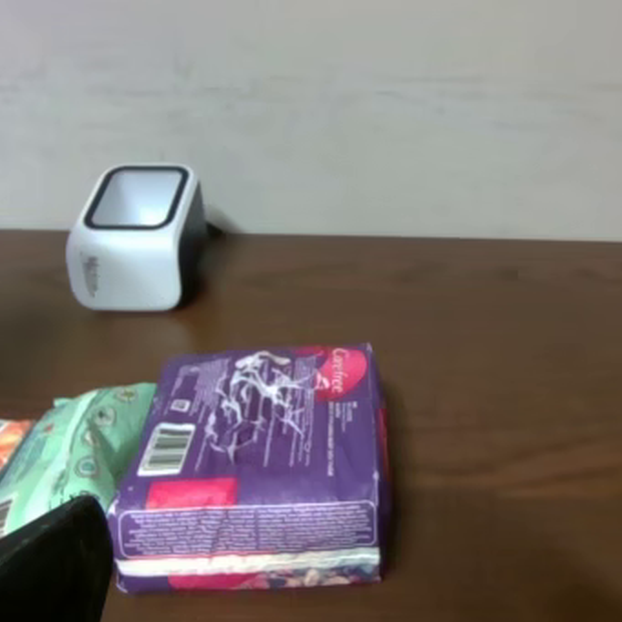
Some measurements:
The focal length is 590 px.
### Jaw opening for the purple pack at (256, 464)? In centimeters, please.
~11.3 centimeters

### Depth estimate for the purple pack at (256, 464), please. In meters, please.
~0.257 meters

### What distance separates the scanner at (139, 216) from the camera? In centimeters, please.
~47.2 centimeters

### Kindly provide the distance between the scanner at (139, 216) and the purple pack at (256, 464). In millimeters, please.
~298 millimeters

